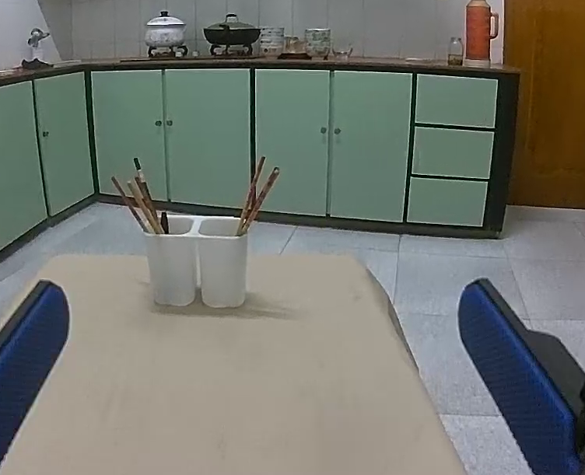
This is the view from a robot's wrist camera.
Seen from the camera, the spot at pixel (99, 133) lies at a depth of 2402 mm.
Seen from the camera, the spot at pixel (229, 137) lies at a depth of 2239 mm.
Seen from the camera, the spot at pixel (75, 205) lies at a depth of 2389 mm.
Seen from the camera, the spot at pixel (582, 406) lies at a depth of 79 mm.
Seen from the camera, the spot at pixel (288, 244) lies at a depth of 2151 mm.
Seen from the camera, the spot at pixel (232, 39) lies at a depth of 2255 mm.
